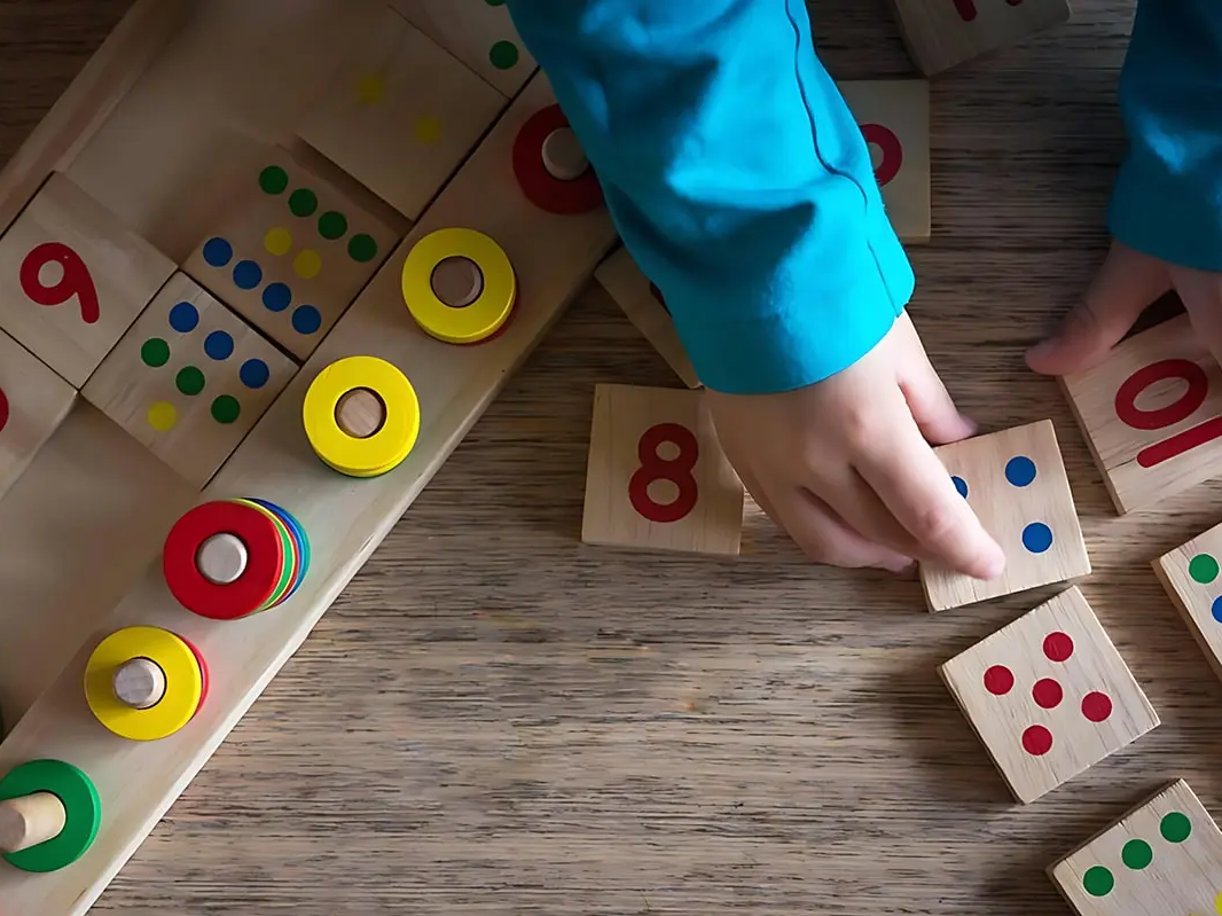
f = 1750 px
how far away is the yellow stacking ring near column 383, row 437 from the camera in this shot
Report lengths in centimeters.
It's roughly 45.1cm from the lens.

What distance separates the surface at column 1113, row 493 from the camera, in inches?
Looks like 18.0in.

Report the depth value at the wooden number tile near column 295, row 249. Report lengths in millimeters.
It's 467mm away.

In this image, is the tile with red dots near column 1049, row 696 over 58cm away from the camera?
no

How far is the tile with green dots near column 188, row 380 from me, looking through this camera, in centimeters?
Around 46.5cm.

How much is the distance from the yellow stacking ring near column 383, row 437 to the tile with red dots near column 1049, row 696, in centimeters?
Close to 18.4cm.

